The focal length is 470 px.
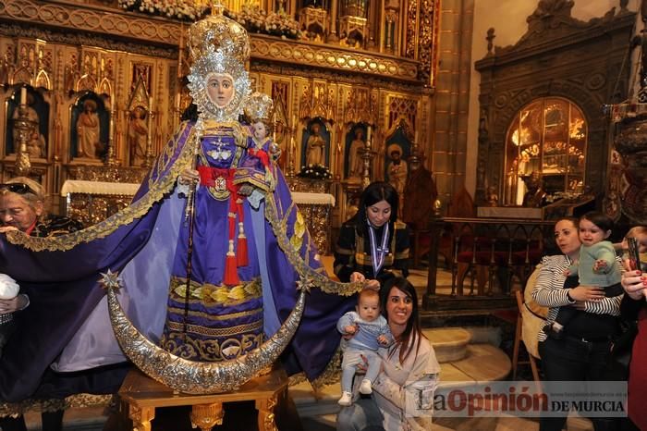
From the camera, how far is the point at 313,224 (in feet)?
24.0

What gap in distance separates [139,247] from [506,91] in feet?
32.2

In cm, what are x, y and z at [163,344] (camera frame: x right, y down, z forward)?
(-100, 81, 294)

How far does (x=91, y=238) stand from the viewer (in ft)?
9.21

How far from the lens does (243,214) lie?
3.07 metres

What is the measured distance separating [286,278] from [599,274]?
6.51 ft

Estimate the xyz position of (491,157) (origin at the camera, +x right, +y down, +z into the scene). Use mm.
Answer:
(3892, -1340, 10930)

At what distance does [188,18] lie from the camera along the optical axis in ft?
30.1

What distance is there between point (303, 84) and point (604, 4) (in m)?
5.90

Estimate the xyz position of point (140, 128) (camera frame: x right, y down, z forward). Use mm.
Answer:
(-3538, -1693, 9133)

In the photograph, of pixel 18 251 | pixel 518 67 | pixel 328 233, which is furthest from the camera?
pixel 518 67

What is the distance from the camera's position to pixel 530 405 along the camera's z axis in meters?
4.26

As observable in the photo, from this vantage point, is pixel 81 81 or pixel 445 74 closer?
pixel 81 81

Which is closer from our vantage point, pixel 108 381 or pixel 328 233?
pixel 108 381

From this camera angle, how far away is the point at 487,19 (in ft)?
36.3

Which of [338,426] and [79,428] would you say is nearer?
[338,426]

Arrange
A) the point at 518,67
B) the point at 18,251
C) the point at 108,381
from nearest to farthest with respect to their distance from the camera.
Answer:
the point at 18,251 < the point at 108,381 < the point at 518,67

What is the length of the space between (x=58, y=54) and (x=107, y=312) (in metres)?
7.47

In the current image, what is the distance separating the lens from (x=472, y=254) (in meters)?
6.05

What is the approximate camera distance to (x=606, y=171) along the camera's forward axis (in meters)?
8.41

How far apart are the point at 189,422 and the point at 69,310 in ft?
3.55

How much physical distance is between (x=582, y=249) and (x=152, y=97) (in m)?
8.35

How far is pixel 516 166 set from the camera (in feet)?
34.4
